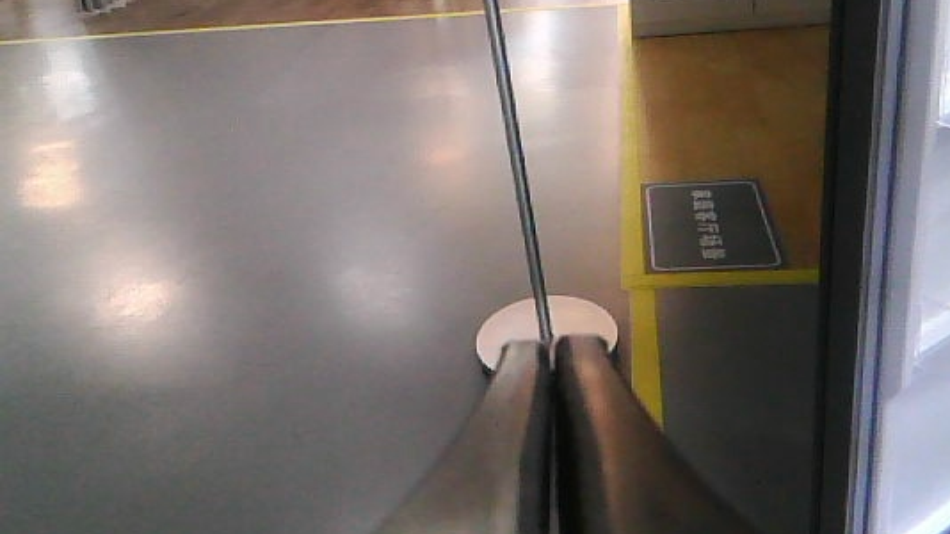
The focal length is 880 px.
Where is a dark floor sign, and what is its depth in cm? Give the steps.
Pixel: (710, 226)
Endpoints: (646, 227), (771, 224)
Apparent size = √((771 − 646)² + (227 − 224)²) = 125 px
True size ≈ 29.0 cm
Depth = focal length × true size / apparent size = 880 × 29.0 / 125 = 204.2 cm
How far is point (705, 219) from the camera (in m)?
2.109
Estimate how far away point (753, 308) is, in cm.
175.1
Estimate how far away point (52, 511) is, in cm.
144.4
